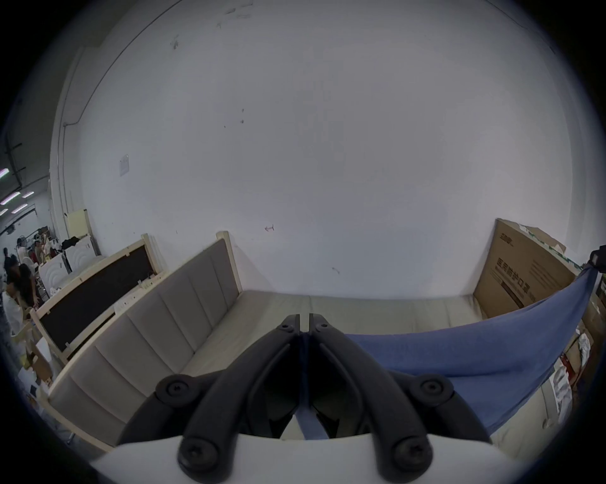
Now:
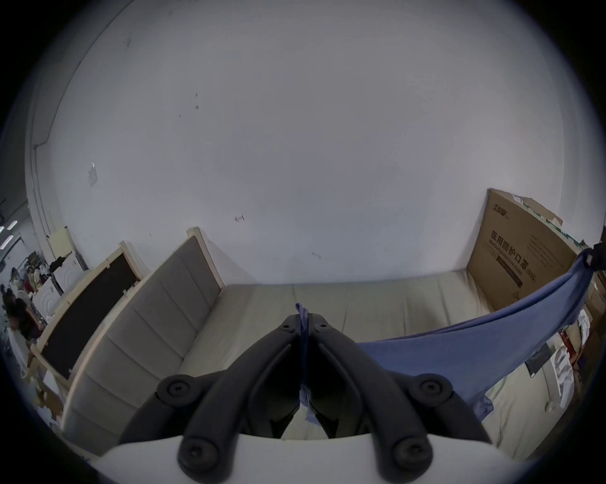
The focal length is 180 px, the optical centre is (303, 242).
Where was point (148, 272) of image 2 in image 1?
[167, 267]
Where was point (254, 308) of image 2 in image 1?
[271, 313]
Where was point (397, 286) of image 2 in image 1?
[407, 306]
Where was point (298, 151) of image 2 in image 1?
[331, 174]
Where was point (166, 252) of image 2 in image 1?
[189, 251]
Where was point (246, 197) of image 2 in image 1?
[279, 210]
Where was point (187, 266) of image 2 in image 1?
[213, 265]
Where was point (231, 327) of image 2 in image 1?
[247, 329]
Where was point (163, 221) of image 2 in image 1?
[192, 220]
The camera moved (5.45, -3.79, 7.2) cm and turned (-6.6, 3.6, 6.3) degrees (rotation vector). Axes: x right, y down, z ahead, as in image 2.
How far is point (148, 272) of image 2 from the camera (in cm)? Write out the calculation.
Same point in image 1: (167, 267)
Lens distortion: too large to triangulate
Depth ~ 109.5 cm
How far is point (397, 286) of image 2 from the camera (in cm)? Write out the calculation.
Same point in image 1: (407, 306)
Lens distortion: too large to triangulate
Depth ~ 79.2 cm
